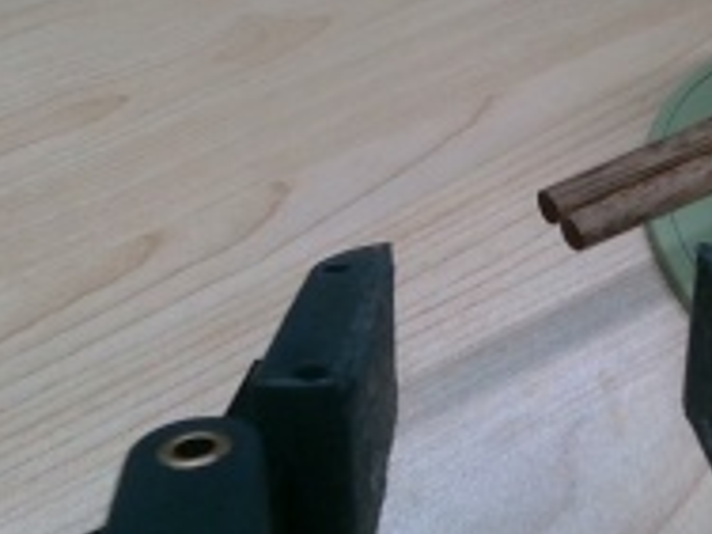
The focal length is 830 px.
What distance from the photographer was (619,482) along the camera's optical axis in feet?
0.496

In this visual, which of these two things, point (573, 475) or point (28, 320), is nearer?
point (573, 475)

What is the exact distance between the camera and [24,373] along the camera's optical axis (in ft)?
0.593

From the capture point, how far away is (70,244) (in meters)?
0.205

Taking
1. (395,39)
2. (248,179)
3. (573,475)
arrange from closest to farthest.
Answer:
(573,475) < (248,179) < (395,39)

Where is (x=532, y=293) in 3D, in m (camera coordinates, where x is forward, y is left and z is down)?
(0.183, -0.040, 0.006)

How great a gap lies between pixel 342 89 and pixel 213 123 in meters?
0.037

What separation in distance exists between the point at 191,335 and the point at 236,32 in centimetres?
11.7

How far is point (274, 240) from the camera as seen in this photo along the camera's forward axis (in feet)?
0.659

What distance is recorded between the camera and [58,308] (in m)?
0.192

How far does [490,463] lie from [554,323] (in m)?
0.037

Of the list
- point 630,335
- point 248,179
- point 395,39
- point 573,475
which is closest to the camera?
point 573,475

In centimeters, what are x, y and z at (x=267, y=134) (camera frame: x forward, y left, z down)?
(22.7, 2.3, -3.6)

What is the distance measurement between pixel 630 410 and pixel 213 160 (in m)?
0.124

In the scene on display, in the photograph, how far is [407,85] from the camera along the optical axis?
0.238 m

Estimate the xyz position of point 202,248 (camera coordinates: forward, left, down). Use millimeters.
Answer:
(201, 35, -5)

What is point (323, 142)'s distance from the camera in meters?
0.224

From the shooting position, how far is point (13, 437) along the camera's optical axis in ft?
0.560

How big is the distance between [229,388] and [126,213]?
2.40 inches

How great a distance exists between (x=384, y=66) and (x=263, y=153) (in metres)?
0.049

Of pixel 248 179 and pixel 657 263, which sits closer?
pixel 657 263

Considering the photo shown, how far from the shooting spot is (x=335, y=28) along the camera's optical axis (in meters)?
0.259
